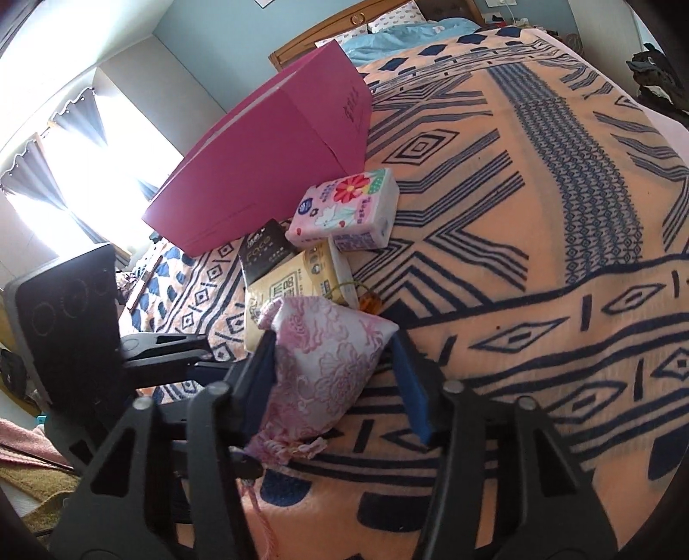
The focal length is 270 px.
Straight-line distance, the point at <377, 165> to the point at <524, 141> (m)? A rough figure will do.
0.13
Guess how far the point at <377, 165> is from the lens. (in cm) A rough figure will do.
22
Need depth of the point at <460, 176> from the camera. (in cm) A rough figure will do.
16
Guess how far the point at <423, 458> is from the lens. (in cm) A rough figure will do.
8
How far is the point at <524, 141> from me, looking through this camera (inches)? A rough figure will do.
5
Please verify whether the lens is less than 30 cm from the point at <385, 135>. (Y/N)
Y
